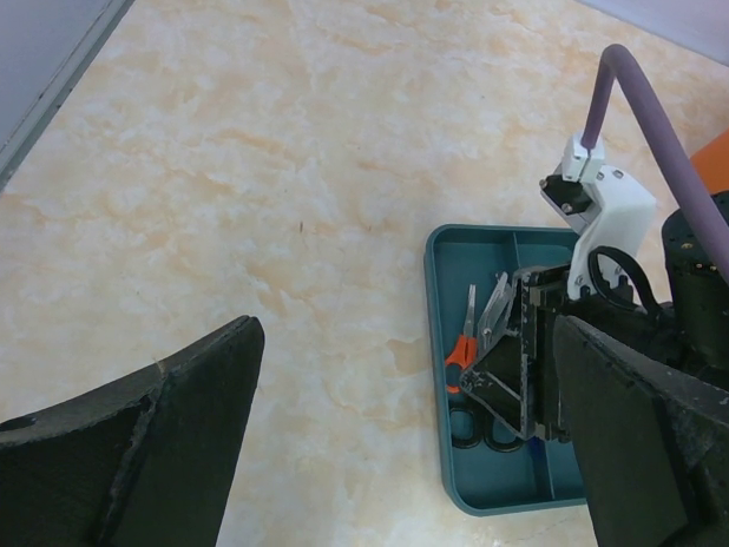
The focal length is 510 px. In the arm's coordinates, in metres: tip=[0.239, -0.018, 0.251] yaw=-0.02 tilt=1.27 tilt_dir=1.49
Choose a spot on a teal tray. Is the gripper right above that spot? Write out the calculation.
Teal tray: pixel (496, 482)
Where the gripper would land: (331, 417)
Gap right in the picture ≈ 0.124 m
Gap up in the picture ≈ -0.043 m
Picture right, in the arm's axes = (cos(yaw), sin(yaw)) = (cos(-0.02), sin(-0.02)) = (1.000, -0.020)
Picture up, in the arm's axes = (-sin(yaw), cos(yaw)) = (0.020, 1.000)
Move = gap right * picture right + gap up * picture up = 0.124 * (1.000, -0.020) + (-0.043) * (0.020, 1.000) = (0.123, -0.045) m
Goal = tip + move = (0.239, -0.018) + (0.123, -0.045) = (0.362, -0.063) m
Distance to move = sqrt(0.123^2 + (-0.045)^2) = 0.131 m
Lined up (within 0.02 m)? 0.131 >= 0.02, so no
